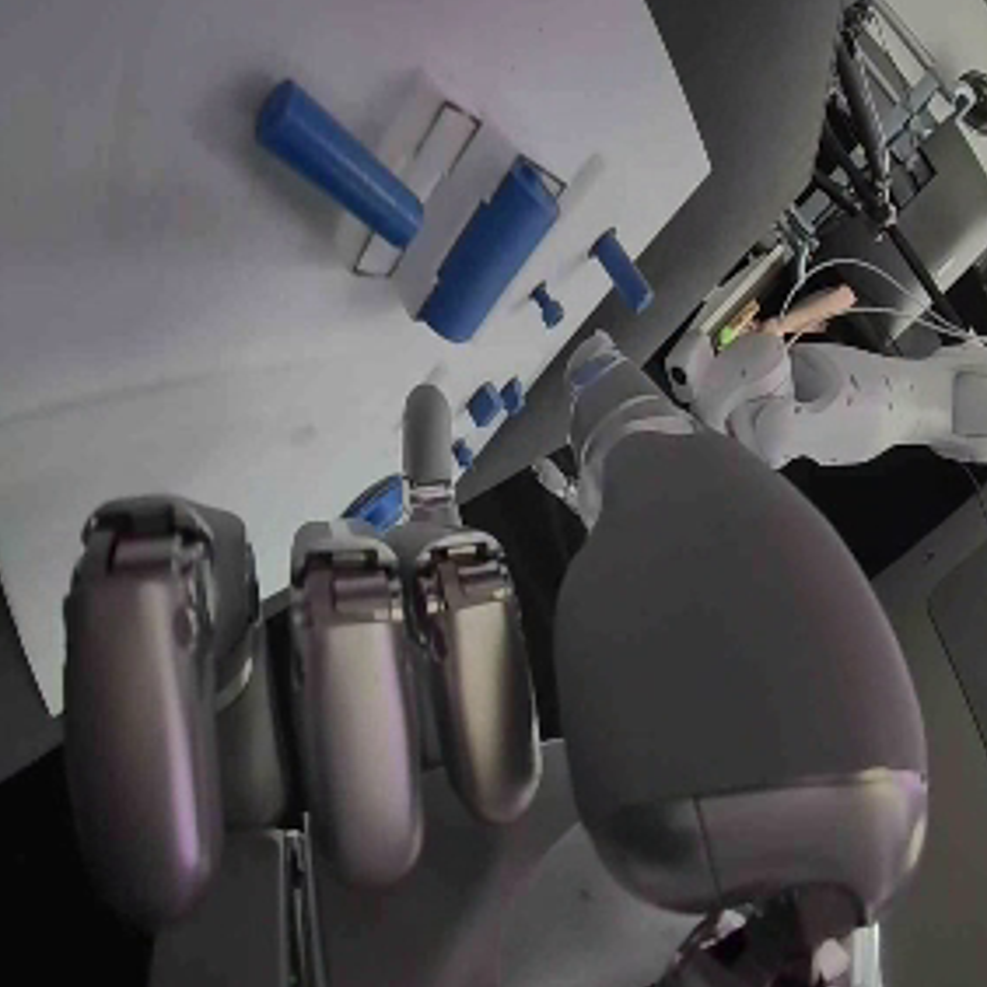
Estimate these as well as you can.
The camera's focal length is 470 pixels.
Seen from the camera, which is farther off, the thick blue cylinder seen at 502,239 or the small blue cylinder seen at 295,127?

the thick blue cylinder

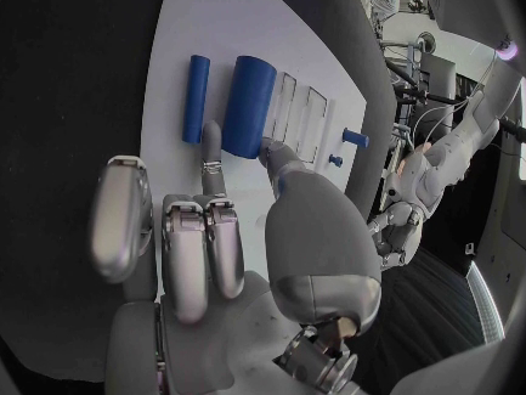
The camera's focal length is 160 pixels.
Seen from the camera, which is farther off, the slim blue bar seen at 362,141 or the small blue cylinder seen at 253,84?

the slim blue bar

